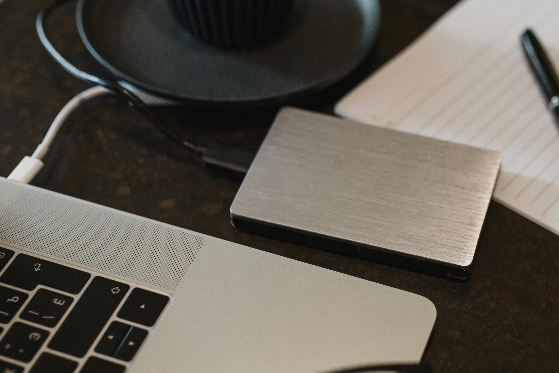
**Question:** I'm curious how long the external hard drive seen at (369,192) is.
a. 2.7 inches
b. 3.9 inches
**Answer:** b. 3.9 inches

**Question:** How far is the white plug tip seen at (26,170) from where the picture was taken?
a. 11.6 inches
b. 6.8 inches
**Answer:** a. 11.6 inches

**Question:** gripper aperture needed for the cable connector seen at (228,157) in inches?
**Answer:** 0.4 inches

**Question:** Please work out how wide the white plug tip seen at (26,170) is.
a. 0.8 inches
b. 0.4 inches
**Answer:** b. 0.4 inches

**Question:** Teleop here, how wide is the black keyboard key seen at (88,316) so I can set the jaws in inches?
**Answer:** 0.5 inches

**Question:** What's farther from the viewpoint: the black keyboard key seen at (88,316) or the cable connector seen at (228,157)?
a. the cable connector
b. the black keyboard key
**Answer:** a. the cable connector

